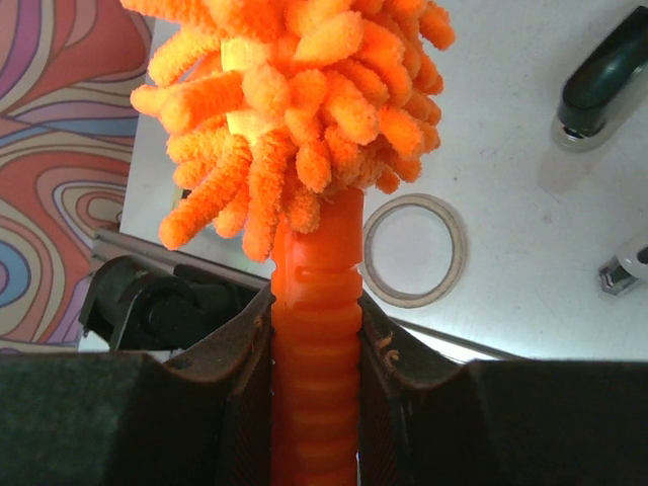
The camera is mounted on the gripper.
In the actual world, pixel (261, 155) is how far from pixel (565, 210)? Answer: 26.8cm
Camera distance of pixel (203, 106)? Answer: 8.1cm
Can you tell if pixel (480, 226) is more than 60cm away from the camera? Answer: no
